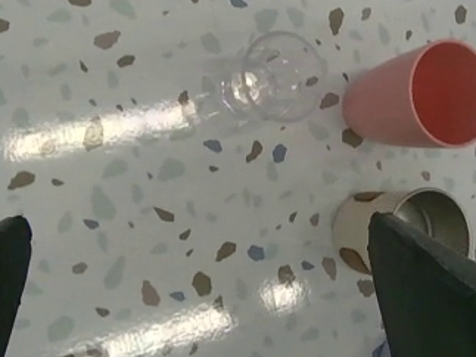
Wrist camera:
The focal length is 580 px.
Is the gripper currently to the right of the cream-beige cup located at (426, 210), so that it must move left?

No

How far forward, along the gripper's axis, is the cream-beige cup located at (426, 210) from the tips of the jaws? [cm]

It's 17cm.

